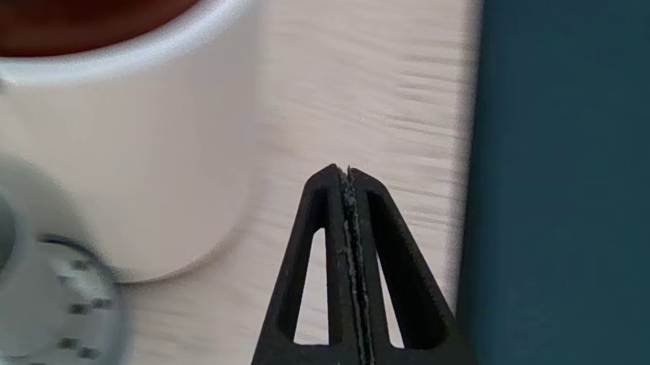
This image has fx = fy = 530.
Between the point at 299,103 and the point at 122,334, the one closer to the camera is the point at 122,334.
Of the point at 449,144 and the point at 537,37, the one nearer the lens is the point at 449,144.
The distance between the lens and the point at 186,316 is 39.6 cm.
